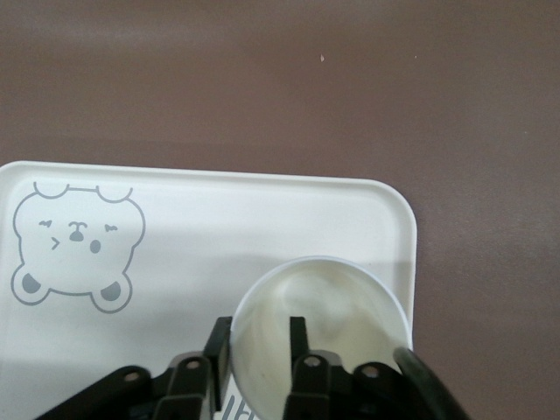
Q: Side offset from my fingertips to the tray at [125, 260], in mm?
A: 99 millimetres left
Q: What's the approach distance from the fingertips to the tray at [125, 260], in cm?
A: about 7.7 centimetres
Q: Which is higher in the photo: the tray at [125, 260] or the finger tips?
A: the tray at [125, 260]
